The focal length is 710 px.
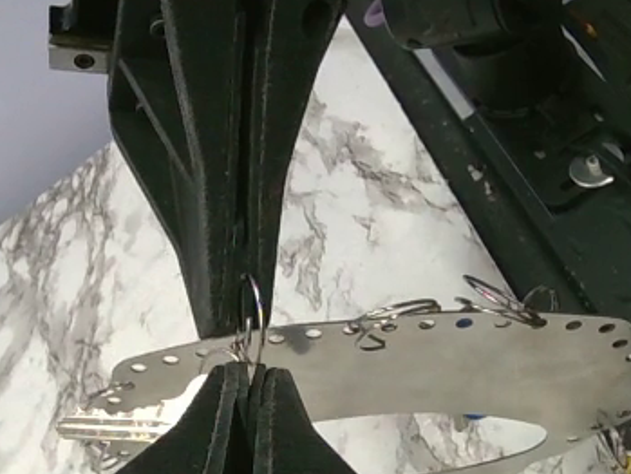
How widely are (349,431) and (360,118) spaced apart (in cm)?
25.0

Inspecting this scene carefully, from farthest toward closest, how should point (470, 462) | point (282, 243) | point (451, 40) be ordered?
point (282, 243) → point (451, 40) → point (470, 462)

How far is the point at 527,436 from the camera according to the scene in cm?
35.9

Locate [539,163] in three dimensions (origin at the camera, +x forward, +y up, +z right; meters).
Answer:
(0.443, 0.044, 0.137)

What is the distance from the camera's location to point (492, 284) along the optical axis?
421mm

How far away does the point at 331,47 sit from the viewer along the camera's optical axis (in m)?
0.622

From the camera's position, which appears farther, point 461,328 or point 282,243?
point 282,243

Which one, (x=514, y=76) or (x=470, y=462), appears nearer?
(x=470, y=462)

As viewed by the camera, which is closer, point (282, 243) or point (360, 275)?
point (360, 275)

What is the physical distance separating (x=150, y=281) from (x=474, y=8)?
0.335m

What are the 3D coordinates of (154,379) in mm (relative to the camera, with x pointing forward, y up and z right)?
(179, -37, -42)

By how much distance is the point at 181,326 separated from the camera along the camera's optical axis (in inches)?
21.05

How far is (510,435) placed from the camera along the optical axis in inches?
14.36

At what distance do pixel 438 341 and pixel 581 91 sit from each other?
312 mm

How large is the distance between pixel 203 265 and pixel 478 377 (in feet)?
0.291

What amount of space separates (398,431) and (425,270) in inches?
4.15

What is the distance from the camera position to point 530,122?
45.9cm

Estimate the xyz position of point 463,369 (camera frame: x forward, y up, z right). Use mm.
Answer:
(204, -38, 43)

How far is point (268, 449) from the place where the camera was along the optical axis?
0.310 feet

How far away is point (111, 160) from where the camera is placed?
2.353ft

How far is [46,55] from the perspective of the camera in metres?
0.693

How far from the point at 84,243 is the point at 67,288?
0.160 feet

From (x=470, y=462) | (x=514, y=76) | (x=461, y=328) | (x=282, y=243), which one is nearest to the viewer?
(x=461, y=328)
